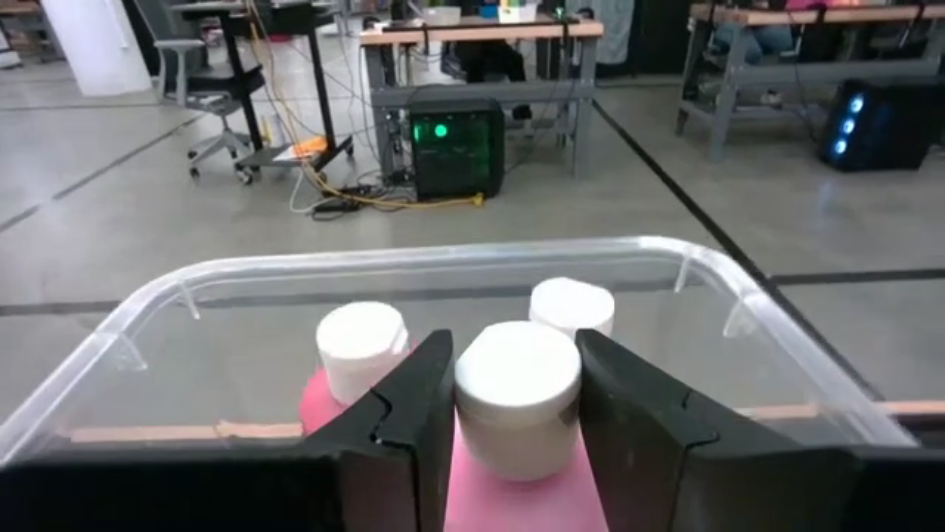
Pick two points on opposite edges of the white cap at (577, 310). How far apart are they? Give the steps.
Physical size ≈ 2.6 cm
Edge pixels: (532, 298), (611, 320)
Size in pixels = √((611 - 532)² + (320 - 298)²) = 82 px
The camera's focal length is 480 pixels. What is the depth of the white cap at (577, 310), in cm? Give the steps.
Depth = focal length × physical size / size in pixels = 480 × 2.6 / 82 = 15.2 cm
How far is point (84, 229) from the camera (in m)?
2.618
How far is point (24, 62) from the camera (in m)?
5.622
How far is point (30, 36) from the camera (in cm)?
552.6
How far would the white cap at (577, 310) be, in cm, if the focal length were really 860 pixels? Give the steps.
Depth = focal length × physical size / size in pixels = 860 × 2.6 / 82 = 27.3 cm
